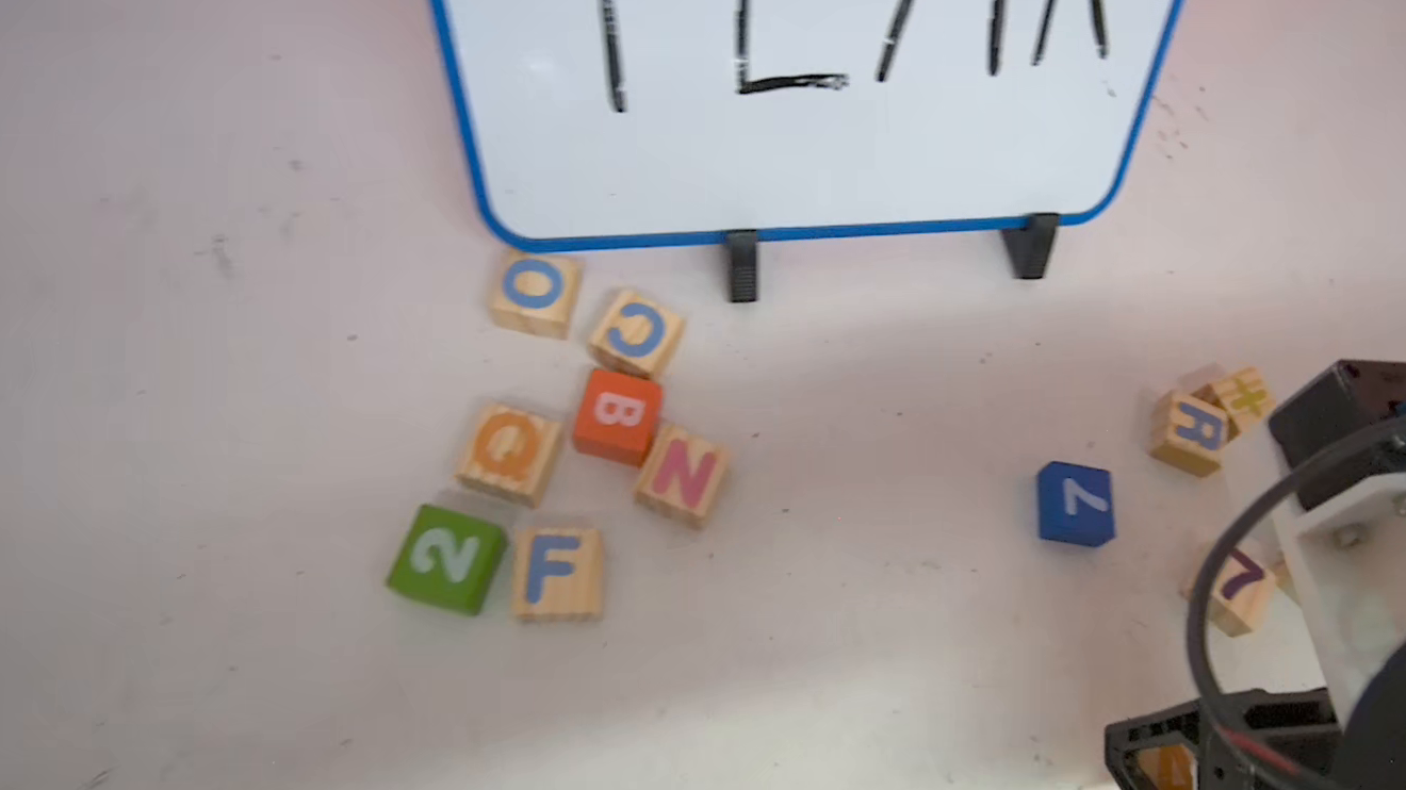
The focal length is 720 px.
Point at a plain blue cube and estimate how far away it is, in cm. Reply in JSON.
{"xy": [1074, 489], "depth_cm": 31.4}
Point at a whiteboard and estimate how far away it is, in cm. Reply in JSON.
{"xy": [697, 71], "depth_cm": 27.6}
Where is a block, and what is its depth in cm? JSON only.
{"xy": [456, 546], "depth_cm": 25.4}
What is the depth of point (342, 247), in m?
0.304
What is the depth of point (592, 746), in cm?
25.4
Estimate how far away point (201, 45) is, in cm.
32.6
